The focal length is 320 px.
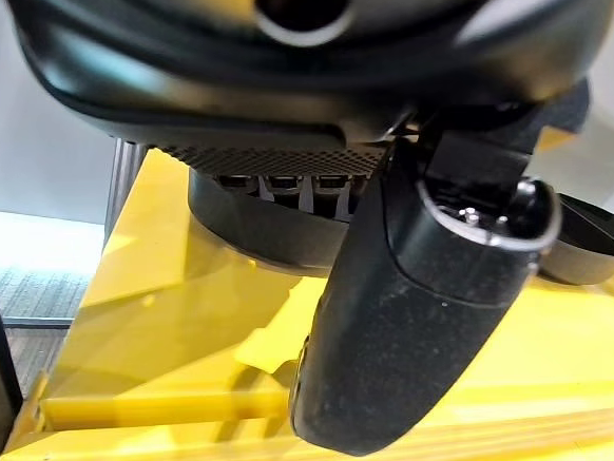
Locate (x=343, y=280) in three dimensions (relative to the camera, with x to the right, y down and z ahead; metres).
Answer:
(0.008, 0.011, 0.070)

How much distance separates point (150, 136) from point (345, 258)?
0.047 metres

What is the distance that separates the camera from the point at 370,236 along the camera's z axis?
0.207 ft

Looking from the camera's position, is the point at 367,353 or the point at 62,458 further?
the point at 62,458

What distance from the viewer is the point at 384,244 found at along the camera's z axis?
60mm

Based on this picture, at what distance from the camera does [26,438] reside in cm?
9.7

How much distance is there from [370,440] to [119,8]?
9.5 cm

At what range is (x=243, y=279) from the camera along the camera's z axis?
0.173m

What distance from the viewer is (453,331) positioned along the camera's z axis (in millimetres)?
61

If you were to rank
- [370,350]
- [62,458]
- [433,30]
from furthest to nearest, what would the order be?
1. [62,458]
2. [370,350]
3. [433,30]

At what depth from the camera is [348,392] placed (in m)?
0.072

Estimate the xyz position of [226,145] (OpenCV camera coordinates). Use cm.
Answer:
(-1.7, -1.8, 6.8)

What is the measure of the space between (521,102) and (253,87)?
0.045 meters

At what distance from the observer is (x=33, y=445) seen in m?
0.096

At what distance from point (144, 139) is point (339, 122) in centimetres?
4.0

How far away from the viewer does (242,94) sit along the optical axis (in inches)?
2.12

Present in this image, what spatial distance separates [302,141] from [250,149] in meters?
0.013

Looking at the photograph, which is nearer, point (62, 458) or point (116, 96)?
point (116, 96)

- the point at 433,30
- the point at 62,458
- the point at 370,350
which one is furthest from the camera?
the point at 62,458

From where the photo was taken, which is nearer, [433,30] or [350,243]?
[433,30]

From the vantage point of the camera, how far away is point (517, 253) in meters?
0.053

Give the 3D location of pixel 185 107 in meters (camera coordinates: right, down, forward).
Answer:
(-0.021, -0.021, 0.057)

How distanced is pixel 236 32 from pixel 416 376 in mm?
72
